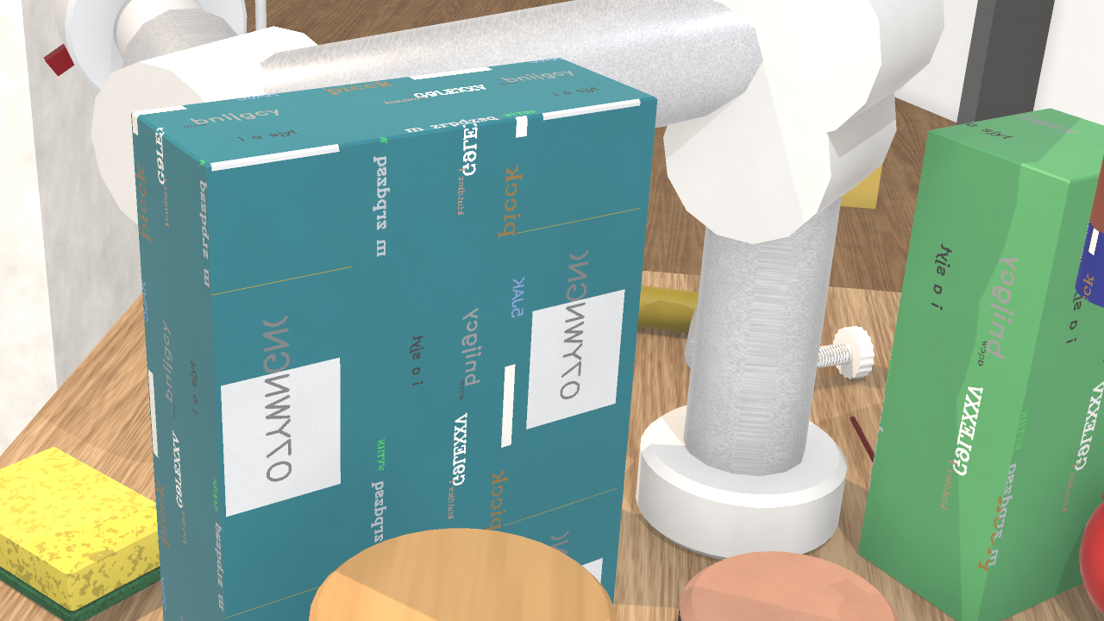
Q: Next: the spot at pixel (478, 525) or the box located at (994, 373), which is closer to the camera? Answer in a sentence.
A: In this photo, of the spot at pixel (478, 525) and the box located at (994, 373), the one closer to the camera is the spot at pixel (478, 525).
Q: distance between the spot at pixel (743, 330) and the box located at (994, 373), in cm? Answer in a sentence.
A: The direct distance between the spot at pixel (743, 330) and the box located at (994, 373) works out to 10.5cm.
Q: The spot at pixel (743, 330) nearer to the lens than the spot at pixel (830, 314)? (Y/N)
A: Y
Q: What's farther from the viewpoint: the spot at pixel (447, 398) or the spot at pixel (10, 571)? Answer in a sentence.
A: Between the spot at pixel (447, 398) and the spot at pixel (10, 571), the greater distance from the camera belongs to the spot at pixel (10, 571).
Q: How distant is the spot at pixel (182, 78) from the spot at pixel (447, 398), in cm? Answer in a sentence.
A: The 3D distance between the spot at pixel (447, 398) and the spot at pixel (182, 78) comes to 18.0cm.
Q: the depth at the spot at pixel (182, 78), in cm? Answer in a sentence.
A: By my estimate, the spot at pixel (182, 78) is 55.3cm from the camera.
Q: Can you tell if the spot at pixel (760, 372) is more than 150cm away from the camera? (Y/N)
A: N
